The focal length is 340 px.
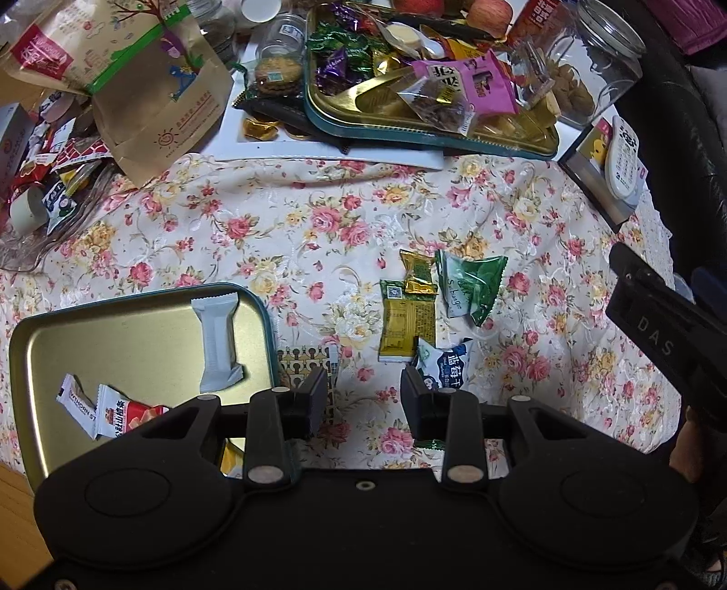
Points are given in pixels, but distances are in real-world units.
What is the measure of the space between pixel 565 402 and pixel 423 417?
0.29m

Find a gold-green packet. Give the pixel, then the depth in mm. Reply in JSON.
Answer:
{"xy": [407, 324], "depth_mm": 287}

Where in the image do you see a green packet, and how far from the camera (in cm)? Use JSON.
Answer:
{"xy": [470, 283], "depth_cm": 28.5}

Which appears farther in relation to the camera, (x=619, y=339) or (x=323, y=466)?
(x=619, y=339)

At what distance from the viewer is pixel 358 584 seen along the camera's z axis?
0.04 metres

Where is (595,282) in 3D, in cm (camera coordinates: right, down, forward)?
(27.5, -1.6, 34.3)

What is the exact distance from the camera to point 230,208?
0.962 ft

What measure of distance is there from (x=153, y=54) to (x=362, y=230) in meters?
0.27

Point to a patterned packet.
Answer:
(302, 363)

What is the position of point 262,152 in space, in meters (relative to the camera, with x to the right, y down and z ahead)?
(-0.100, -0.136, 0.292)

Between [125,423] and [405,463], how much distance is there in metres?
0.25

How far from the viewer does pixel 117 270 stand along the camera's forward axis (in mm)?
265

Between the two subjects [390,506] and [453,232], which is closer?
[390,506]

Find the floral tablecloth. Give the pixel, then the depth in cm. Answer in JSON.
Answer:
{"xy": [318, 218], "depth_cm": 30.6}

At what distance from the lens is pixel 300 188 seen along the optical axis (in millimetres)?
309

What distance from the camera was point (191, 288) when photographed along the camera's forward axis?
0.25 m

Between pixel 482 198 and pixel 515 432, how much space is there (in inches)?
11.41

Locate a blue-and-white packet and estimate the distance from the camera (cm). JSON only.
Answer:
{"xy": [448, 363], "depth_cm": 27.2}

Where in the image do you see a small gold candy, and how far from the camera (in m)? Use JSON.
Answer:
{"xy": [417, 274], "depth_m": 0.286}

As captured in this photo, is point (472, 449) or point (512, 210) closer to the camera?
point (472, 449)

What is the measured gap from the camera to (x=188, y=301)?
267 mm

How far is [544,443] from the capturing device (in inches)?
2.57

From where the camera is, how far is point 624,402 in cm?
32.0
